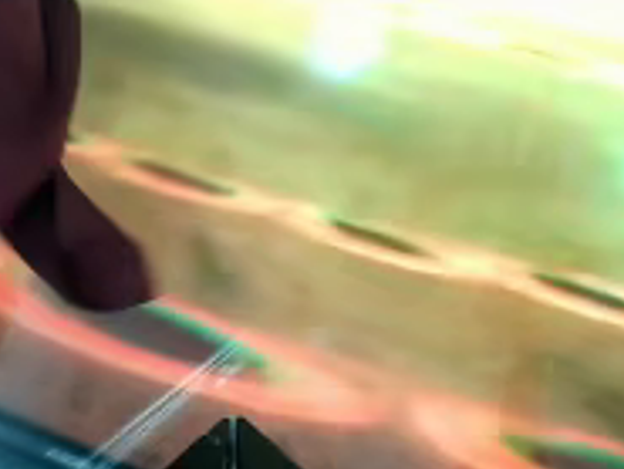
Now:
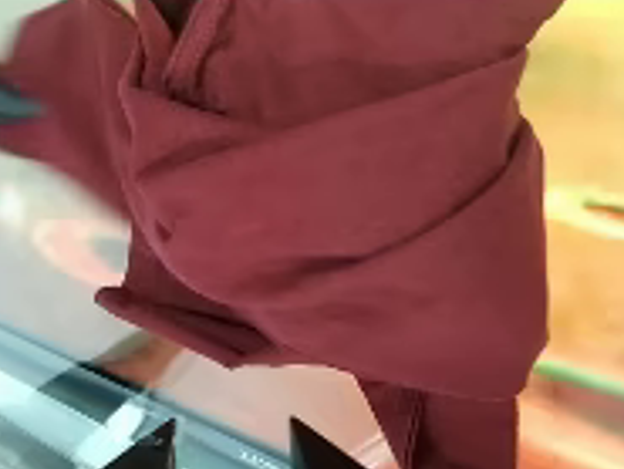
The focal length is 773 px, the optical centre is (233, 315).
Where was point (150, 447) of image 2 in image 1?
on the gripper
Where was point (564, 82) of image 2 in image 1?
[422, 140]
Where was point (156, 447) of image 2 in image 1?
on the gripper
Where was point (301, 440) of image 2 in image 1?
on the gripper
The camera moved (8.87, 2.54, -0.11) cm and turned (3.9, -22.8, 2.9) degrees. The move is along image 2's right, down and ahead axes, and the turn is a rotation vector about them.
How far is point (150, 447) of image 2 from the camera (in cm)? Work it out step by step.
Same point in image 1: it moves with the camera, so can't triangulate
Depth by eye ≈ 17.5 cm
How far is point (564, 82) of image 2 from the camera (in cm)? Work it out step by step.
Same point in image 1: (422, 140)
Lens distortion: small
Without the rotation = (422, 140) rotated by (-3.9, 22.8, -2.9) degrees = (789, 146)
Parallax in x = 789 − 564 = 225 px
Pixels from centre = 789 − 233 = 556 px
Depth = (focal length × move right − pixels from centre × move ahead) / parallax = (773 × 8.87 − 556 × (-0.11)) / 225 = (6856.51 − (-61.16)) / 225 = 6917.67 / 225 = 30.7 cm
